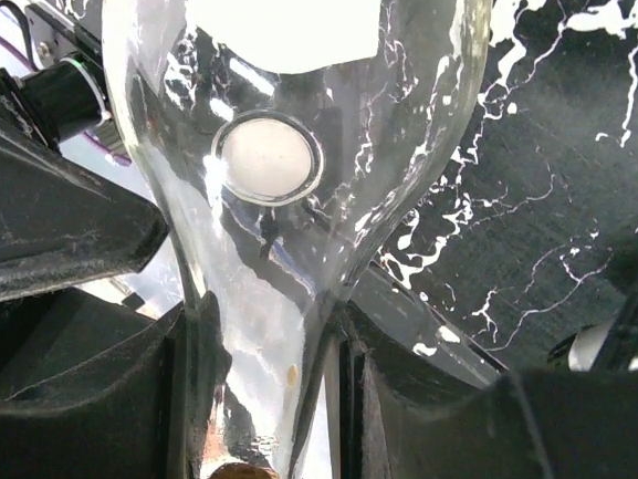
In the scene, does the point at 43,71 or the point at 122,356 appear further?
the point at 43,71

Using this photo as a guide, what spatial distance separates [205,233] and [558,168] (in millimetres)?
170

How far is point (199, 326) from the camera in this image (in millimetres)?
109

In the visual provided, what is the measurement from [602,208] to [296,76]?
0.561ft

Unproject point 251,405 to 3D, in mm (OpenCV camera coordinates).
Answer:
(-16, 39, 110)

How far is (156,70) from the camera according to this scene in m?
0.090

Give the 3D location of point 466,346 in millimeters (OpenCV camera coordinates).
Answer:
(95, 70, 317)

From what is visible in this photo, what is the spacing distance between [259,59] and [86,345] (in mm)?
144

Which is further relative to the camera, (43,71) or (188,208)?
(43,71)

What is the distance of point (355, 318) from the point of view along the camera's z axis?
0.119m

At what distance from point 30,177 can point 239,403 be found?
2.67 inches

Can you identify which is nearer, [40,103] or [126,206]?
[126,206]

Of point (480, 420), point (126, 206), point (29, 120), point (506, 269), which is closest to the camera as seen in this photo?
point (480, 420)

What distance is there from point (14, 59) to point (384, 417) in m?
0.628

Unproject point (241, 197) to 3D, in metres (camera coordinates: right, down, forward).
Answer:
(-0.016, -0.008, 0.096)

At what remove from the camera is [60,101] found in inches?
15.89

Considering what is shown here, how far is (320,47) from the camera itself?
8.8 centimetres

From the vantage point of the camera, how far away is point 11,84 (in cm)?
38.6

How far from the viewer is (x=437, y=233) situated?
10.86 inches

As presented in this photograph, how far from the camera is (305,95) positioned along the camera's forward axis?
0.090 meters

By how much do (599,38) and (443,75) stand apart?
0.367 ft

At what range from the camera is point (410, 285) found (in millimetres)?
317

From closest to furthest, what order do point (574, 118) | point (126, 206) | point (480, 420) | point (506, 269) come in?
point (480, 420), point (126, 206), point (574, 118), point (506, 269)
